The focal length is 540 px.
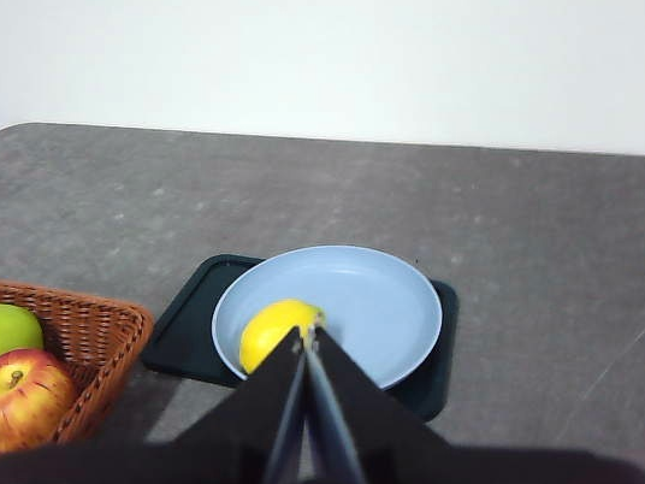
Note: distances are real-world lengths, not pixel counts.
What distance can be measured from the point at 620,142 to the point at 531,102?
128 mm

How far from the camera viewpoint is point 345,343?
0.470 metres

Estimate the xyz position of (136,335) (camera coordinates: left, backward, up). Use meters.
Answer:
(0.143, -0.416, -0.072)

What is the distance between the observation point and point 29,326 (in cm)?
43.8

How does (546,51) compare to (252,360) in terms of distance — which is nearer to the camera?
(252,360)

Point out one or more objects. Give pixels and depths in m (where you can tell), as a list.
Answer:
- plate [394,297]: 0.507 m
- lemon [273,329]
- flat black tray [183,328]: 0.502 m

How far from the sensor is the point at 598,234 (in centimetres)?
59.1

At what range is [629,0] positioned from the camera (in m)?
0.636

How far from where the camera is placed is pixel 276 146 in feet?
2.719

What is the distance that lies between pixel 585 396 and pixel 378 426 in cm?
39.7

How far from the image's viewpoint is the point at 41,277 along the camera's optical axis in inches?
23.21

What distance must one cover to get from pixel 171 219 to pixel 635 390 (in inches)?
20.23

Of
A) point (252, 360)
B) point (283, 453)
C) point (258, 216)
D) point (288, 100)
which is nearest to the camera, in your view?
point (283, 453)

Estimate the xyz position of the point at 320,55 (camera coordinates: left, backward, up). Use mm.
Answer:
(3, -772, 266)

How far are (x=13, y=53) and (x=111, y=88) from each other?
184 millimetres

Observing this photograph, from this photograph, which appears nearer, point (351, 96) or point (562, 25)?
point (562, 25)

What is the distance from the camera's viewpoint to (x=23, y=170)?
0.814 m

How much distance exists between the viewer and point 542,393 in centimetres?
42.7
